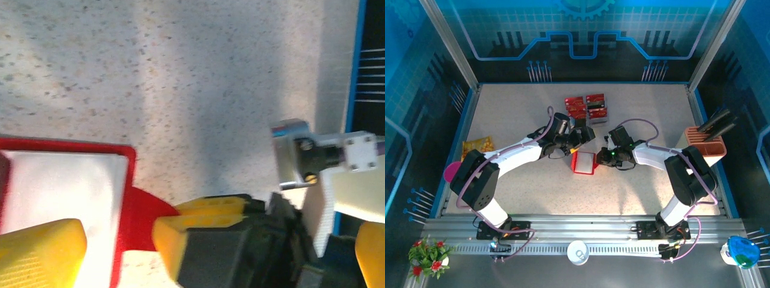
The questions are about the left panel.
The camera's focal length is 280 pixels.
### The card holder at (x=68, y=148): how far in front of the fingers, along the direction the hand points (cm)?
Still 7.6 cm.

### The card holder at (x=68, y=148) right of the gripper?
No

